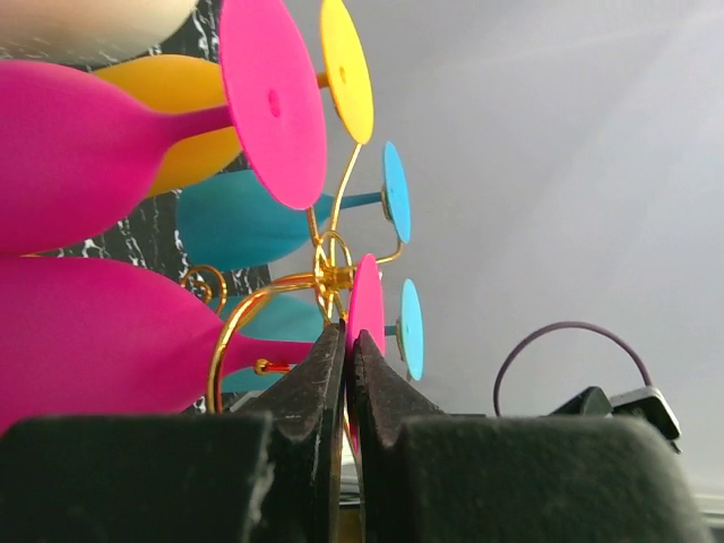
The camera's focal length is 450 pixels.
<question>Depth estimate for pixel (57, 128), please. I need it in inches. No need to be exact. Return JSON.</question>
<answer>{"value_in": 6}</answer>
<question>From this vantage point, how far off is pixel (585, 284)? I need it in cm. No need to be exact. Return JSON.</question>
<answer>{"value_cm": 74}</answer>
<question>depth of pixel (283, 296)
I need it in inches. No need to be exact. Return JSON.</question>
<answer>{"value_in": 14}</answer>
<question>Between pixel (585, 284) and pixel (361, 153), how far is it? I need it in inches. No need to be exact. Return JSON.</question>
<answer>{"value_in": 18}</answer>
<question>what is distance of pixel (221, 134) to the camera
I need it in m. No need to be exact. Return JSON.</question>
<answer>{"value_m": 0.26}</answer>
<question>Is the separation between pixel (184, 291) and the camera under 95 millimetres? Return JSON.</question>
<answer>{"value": false}</answer>
